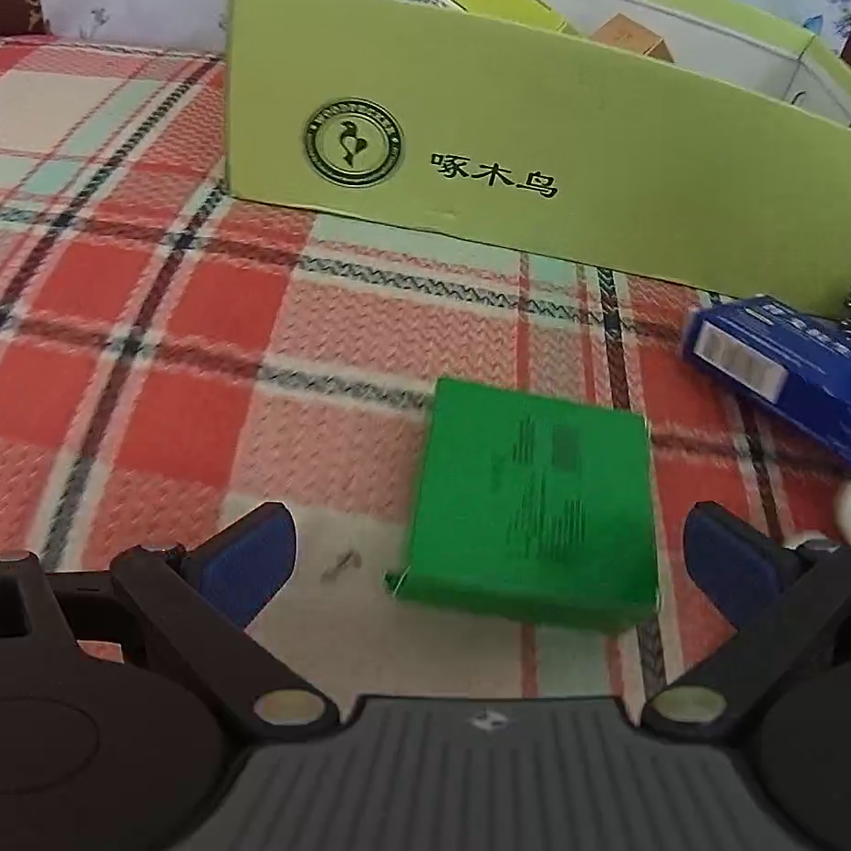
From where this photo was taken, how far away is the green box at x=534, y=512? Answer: roughly 6.3 in
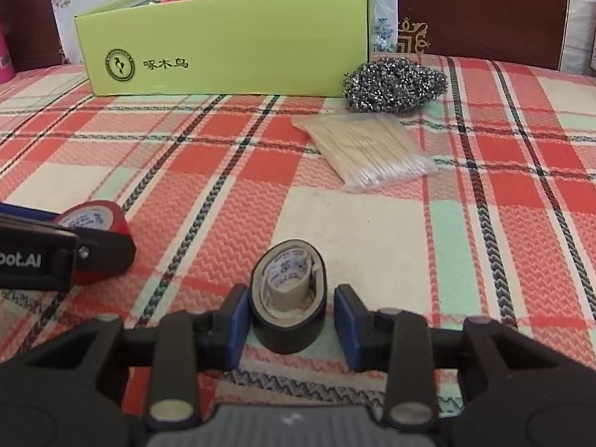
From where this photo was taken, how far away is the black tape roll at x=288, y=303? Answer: roughly 5.4 in
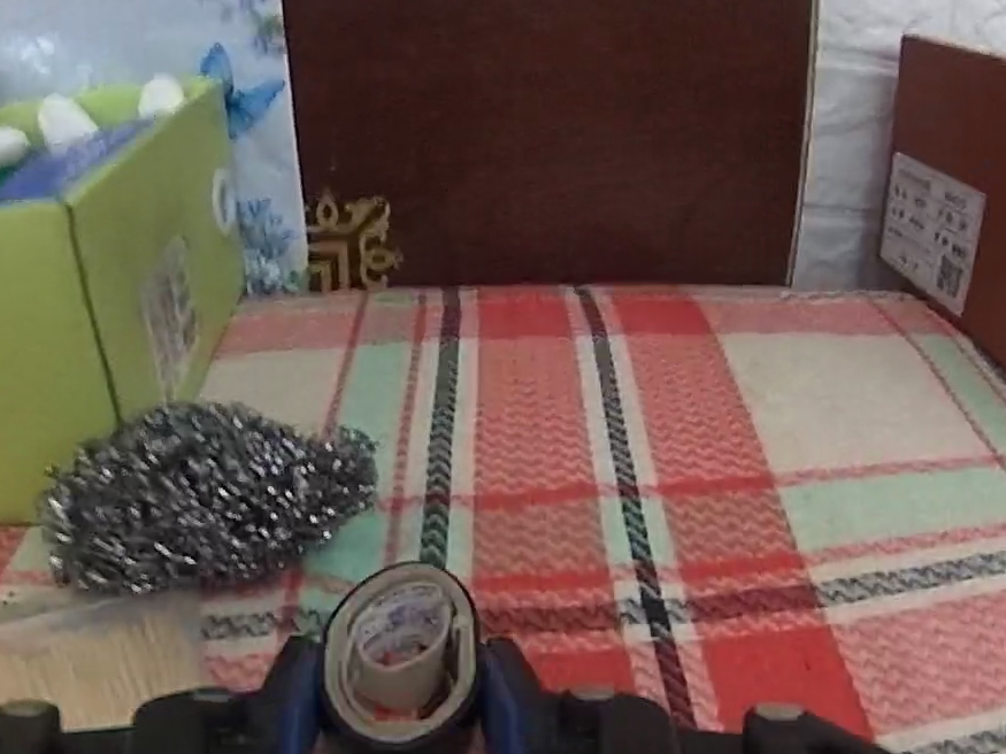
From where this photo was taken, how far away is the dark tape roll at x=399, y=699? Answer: roughly 5.0 in
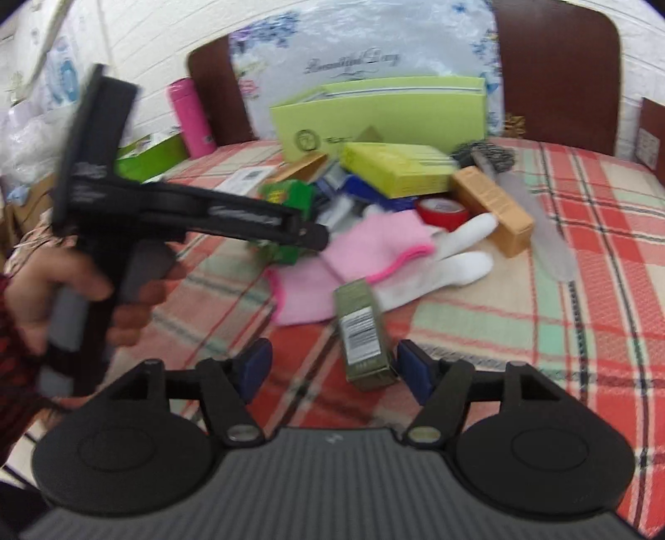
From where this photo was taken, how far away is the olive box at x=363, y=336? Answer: roughly 5.9 in
